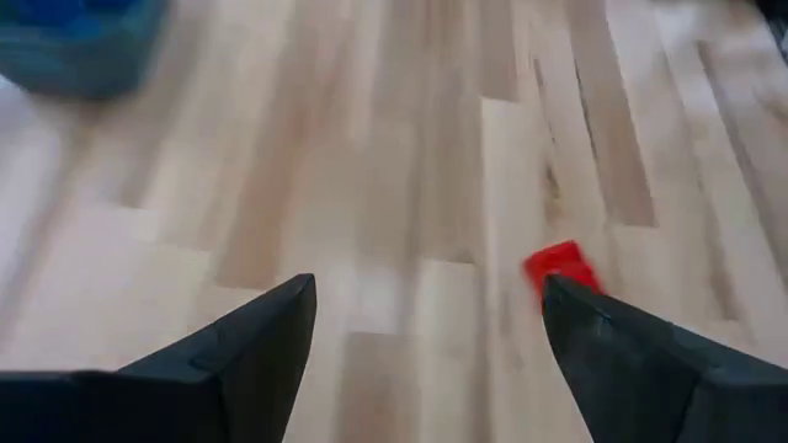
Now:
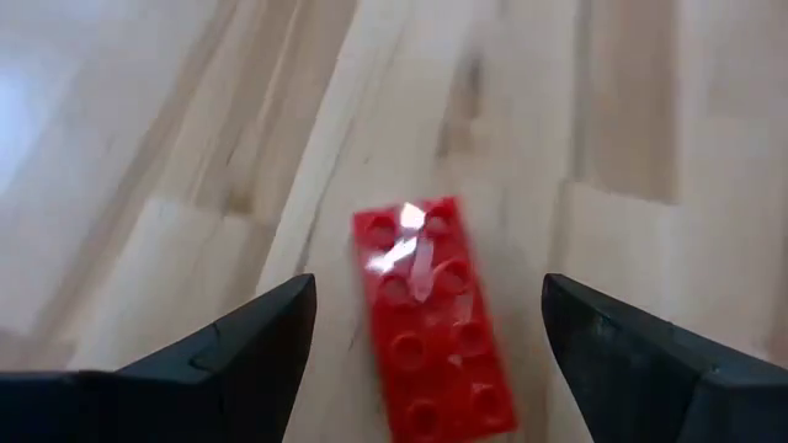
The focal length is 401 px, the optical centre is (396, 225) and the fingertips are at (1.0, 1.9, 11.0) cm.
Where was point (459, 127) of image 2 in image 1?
[552, 204]
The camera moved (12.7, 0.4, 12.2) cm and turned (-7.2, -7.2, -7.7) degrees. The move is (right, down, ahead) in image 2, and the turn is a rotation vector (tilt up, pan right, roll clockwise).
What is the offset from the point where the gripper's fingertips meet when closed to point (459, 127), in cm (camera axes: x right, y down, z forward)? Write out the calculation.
Match in image 1: (552, 204)
Lens distortion: small
Without the rotation = (552, 204) rotated by (7.2, 7.2, 7.7) degrees = (621, 176)
Parallax in x = 621 - 459 = 162 px
Pixels from centre = 621 - 396 = 225 px
Depth = (focal length * move right - pixels from centre * move ahead) / parallax = (401 * 12.7 - 225 * 12.2) / 162 = (5092.7 - 2745) / 162 = 2347.7 / 162 = 14.5 cm
Right of the camera = (x - centre x) * depth / focal length = (459 - 396) * 14.5 / 401 = 2.3 cm
Down from the camera = (y - centre y) * depth / focal length = (127 - 225) * 14.5 / 401 = -3.5 cm
From the fingertips = (right, down, depth) - fingertips = (2.3, -3.5, 14.5) - (1.0, 1.9, 11.0) = (1.3, -5.4, 3.5) cm
Between the fingers? no
